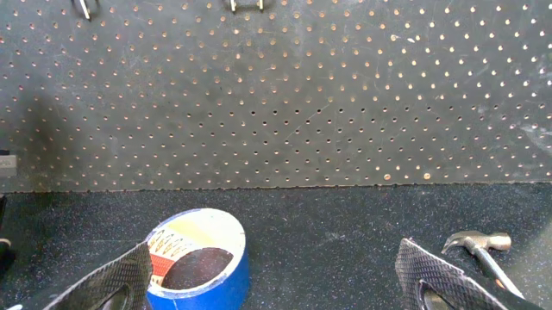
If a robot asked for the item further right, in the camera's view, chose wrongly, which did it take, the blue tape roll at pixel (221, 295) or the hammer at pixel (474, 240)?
the blue tape roll

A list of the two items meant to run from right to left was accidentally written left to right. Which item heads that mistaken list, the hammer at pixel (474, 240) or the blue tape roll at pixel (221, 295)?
the blue tape roll

